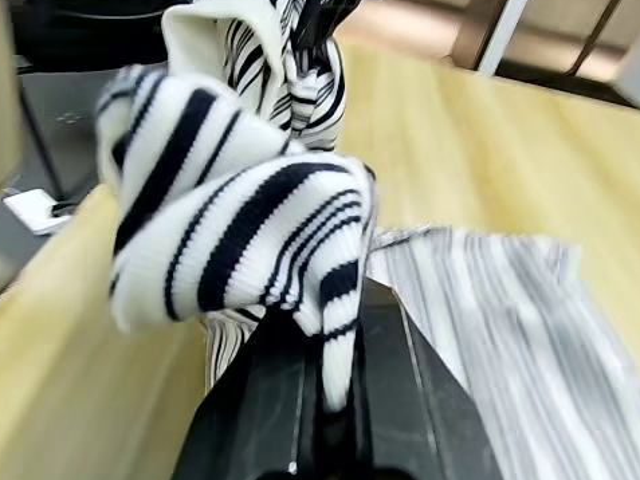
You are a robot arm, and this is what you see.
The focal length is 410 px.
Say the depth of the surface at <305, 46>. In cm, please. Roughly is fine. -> 18
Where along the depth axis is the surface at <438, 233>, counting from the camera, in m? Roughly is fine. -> 0.33
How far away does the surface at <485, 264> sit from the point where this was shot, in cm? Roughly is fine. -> 31
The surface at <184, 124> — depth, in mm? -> 65
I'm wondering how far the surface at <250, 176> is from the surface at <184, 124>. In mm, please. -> 14
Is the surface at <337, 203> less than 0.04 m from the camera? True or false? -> false
